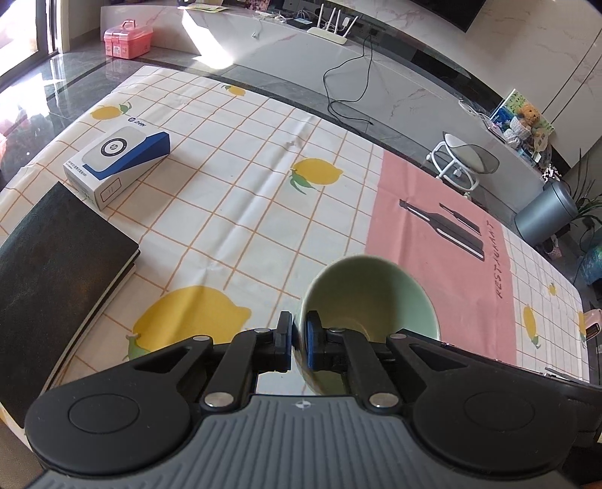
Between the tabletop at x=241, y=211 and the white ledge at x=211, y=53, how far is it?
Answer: 60.1 inches
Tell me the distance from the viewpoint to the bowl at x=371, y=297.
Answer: 7.1 inches
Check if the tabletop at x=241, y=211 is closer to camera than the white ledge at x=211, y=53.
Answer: yes
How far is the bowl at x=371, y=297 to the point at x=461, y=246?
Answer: 11.3 inches
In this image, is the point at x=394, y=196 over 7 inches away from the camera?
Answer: yes
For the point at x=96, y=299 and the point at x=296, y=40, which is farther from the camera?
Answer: the point at x=296, y=40
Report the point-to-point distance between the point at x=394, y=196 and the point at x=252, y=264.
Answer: 9.3 inches
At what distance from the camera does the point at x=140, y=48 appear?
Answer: 43.9 inches
